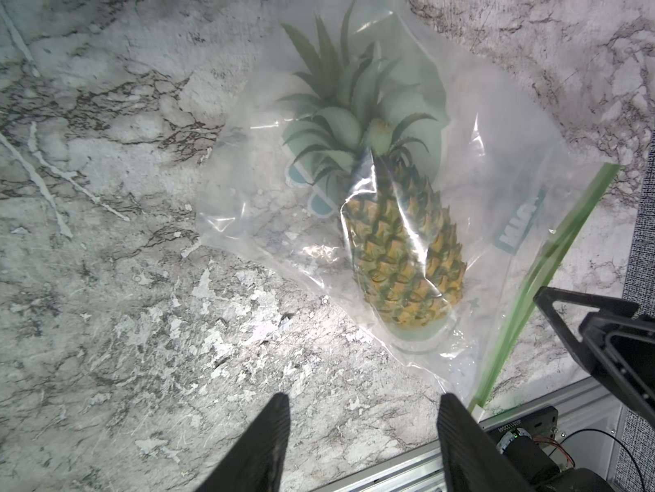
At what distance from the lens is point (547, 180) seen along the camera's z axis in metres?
0.320

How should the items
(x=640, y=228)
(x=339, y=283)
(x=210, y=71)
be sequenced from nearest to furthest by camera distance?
(x=210, y=71), (x=339, y=283), (x=640, y=228)

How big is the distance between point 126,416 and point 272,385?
128 mm

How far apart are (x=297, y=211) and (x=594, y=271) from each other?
17.92 inches

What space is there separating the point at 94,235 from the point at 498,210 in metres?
0.397

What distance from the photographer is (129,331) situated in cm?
25.6

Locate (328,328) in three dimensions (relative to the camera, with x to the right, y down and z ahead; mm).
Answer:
(2, 83, 296)

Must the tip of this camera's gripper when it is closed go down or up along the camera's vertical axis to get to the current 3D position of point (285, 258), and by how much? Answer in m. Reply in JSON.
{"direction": "up", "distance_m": 0.040}

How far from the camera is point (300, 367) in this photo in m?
0.299

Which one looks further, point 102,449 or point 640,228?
point 640,228

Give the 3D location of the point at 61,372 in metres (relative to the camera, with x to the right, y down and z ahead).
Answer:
(-0.218, 0.098, 0.251)

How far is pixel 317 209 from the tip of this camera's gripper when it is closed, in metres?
0.193

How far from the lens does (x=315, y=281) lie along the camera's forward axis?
0.925 feet

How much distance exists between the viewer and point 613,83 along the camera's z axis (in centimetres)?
31.2

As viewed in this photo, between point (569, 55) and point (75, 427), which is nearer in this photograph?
point (75, 427)

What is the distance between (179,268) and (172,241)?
2.2cm

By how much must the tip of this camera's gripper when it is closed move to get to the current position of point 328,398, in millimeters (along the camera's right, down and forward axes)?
(-9, 112, 221)

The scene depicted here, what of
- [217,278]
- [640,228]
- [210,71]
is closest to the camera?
[210,71]

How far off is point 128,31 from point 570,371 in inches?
26.30

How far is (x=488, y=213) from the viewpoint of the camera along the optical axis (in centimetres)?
31.1

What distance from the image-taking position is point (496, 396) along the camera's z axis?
38.1cm

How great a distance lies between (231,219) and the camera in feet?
0.831

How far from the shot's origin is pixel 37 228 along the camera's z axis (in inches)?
8.94

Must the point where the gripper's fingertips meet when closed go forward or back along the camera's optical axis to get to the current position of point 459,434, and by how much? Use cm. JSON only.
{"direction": "back", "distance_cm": 2.3}

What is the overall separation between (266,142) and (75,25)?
5.30 inches

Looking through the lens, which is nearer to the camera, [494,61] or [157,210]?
[157,210]

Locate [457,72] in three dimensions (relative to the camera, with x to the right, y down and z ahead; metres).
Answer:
(0.133, -0.164, 0.267)
